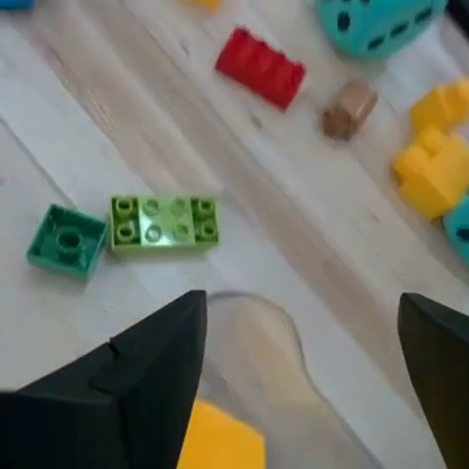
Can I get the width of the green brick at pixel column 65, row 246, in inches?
Side to side, the width of the green brick at pixel column 65, row 246 is about 1.3 inches.
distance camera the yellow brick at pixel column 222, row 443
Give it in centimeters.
The estimated depth of the yellow brick at pixel column 222, row 443 from the camera is 21.0 centimeters.
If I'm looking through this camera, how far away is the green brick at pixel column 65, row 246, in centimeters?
From the lens, the green brick at pixel column 65, row 246 is about 22.7 centimeters away.
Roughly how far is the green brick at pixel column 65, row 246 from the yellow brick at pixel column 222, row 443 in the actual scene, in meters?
Measured in 3D, the distance from the green brick at pixel column 65, row 246 to the yellow brick at pixel column 222, row 443 is 0.131 meters.
